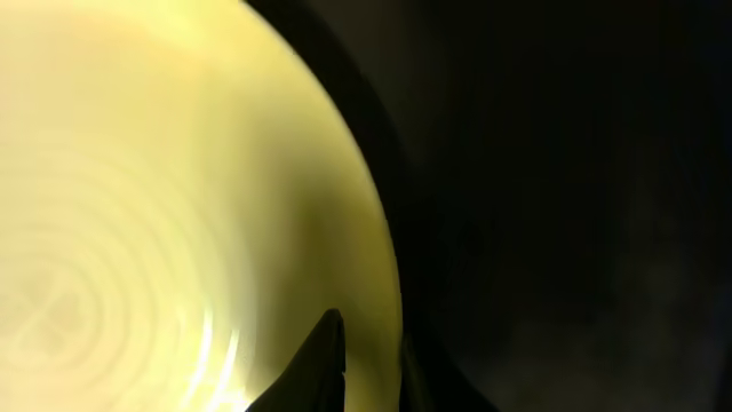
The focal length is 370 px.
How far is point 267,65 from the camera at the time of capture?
0.09 m

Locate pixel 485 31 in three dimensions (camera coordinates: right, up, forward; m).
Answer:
(0.032, 0.045, 0.096)

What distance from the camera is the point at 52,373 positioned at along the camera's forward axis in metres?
0.10

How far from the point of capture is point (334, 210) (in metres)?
0.10

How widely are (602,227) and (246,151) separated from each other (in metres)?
0.10

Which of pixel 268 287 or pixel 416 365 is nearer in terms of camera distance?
pixel 416 365

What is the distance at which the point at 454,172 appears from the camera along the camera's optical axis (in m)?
0.10

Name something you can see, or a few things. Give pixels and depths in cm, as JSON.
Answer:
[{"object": "plate", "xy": [138, 206], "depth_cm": 9.6}]

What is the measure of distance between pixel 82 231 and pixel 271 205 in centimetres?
5.1

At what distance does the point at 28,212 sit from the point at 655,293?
0.558 ft

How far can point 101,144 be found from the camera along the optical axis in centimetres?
9.5

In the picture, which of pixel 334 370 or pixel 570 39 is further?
pixel 570 39

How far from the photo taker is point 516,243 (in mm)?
99

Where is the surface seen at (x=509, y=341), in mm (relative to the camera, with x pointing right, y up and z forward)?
(40, -38, 101)

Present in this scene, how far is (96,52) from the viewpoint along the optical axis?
0.307 feet

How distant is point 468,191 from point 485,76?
3.1cm

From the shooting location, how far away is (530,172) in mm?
98
